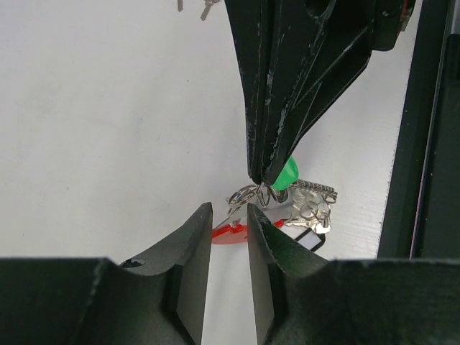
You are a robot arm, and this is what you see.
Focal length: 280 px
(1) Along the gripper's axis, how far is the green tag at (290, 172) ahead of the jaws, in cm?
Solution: 2.0 cm more.
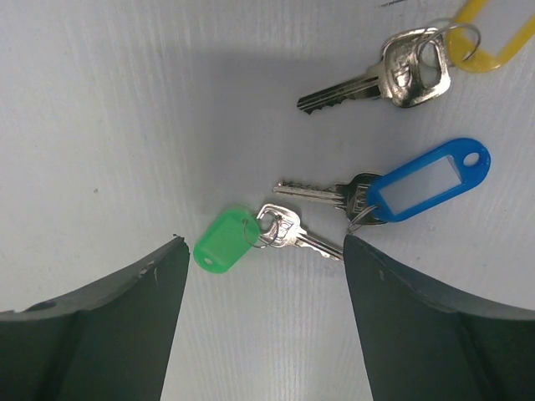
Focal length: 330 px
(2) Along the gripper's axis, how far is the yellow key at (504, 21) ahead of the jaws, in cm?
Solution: 3.2 cm more.
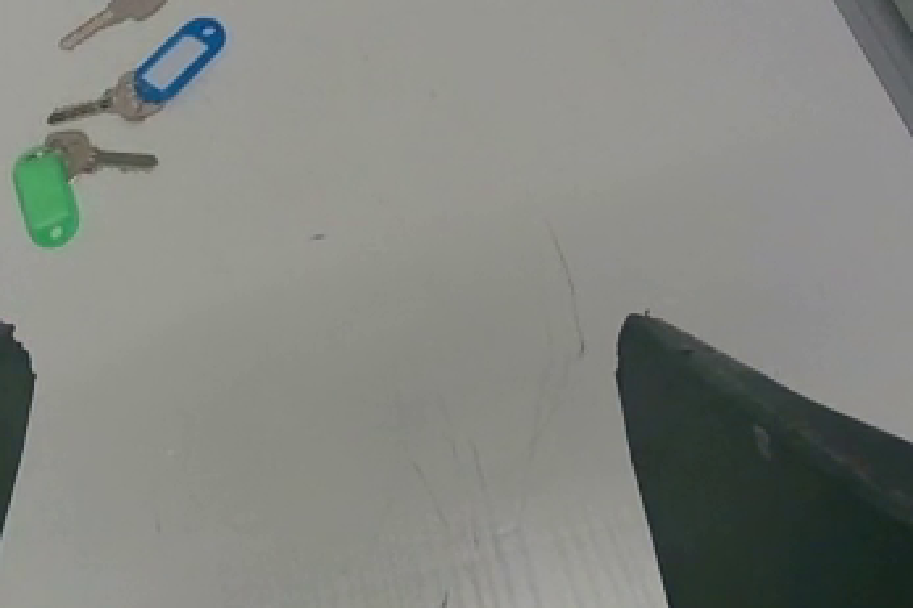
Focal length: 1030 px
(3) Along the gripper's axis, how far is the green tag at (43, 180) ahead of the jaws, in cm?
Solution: 20.3 cm more.
